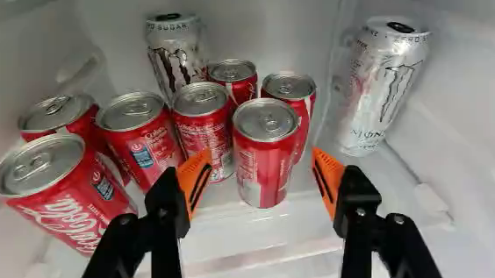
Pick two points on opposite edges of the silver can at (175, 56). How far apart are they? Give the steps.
Real span: about 5.5 cm
Edge pixels: (150, 60), (200, 54)
Apparent span = sqrt((200 - 150)^2 + (60 - 54)^2) = 50 px
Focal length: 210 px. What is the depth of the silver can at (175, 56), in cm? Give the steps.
Distance = focal length * real span / apparent span = 210 * 5.5 / 50 = 23.1 cm
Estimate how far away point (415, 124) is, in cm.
23.5
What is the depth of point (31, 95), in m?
0.192
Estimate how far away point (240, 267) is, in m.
0.179
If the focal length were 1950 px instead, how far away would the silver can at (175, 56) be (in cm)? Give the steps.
Distance = focal length * real span / apparent span = 1950 * 5.5 / 50 = 214.5 cm
